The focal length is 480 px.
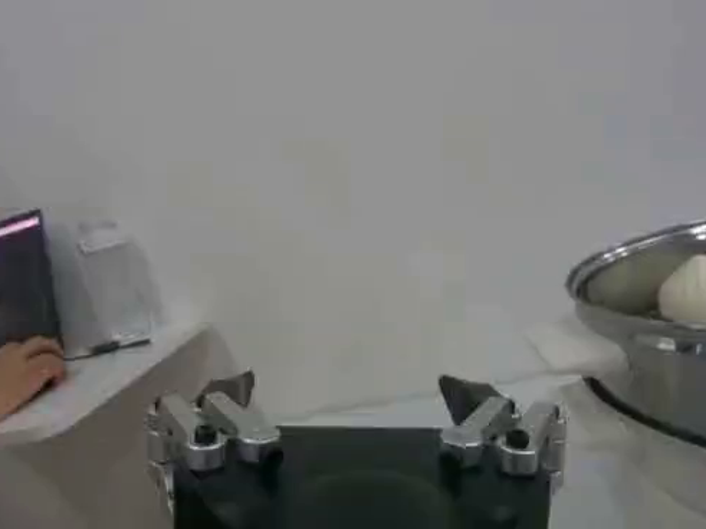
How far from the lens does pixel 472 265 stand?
28.33 inches

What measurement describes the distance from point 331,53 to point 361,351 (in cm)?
46.3

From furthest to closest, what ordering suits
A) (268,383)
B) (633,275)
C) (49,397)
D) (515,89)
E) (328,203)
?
1. (268,383)
2. (328,203)
3. (515,89)
4. (49,397)
5. (633,275)

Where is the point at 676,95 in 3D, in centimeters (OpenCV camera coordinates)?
(40.8, -21.4, 62.2)

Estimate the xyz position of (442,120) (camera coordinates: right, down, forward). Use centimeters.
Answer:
(12.7, -20.7, 68.6)

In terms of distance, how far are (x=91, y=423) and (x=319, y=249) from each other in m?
0.595

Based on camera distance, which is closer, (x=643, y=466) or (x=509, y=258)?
(x=643, y=466)

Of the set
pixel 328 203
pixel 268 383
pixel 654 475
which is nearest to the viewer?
pixel 654 475

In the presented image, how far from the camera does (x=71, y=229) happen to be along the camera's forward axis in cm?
84.2

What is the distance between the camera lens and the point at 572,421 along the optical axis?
0.371 meters

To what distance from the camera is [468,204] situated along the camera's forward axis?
2.307 feet

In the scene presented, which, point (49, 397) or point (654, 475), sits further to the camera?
point (49, 397)

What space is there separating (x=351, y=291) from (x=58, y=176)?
573 mm

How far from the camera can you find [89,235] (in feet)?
2.505

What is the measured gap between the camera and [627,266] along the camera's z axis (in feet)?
1.517

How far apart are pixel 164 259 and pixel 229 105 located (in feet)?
0.948

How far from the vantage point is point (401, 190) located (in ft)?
2.353

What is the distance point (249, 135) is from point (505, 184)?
0.396m

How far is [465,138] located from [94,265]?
2.063 feet

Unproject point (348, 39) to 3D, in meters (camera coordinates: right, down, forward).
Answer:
(-0.007, -0.327, 0.688)

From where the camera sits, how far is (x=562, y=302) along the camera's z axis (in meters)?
0.707

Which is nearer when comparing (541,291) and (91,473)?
(541,291)

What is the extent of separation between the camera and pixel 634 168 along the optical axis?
650mm
